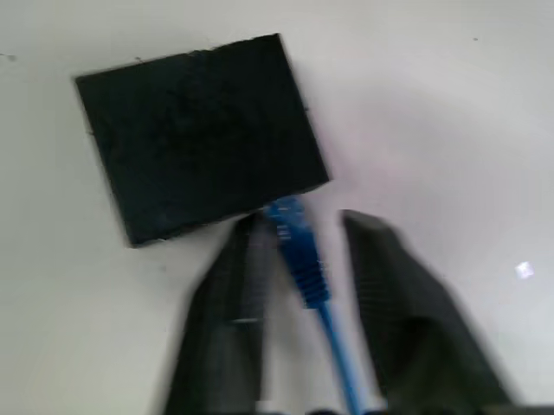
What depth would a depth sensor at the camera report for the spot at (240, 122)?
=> 3.7 in or so.
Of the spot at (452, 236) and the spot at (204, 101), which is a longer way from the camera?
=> Looks like the spot at (452, 236).
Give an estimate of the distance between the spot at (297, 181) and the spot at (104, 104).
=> Somewhere around 2.2 in.
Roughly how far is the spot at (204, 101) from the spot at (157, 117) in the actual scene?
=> Approximately 0.5 in.
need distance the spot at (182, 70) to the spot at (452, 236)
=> Around 4.2 in.
